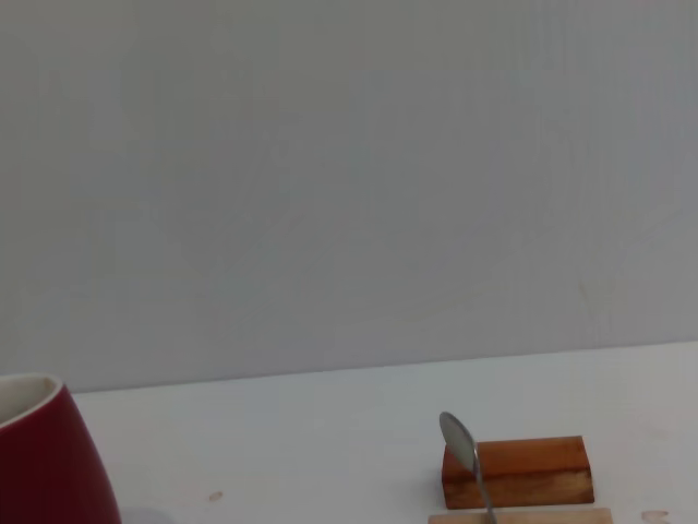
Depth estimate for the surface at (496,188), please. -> That's 0.427m.
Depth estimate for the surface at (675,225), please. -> That's 0.419m.
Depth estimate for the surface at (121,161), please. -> That's 0.455m.
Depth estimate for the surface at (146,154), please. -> That's 0.451m.
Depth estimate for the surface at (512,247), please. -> That's 0.436m.
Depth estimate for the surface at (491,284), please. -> That's 0.445m.
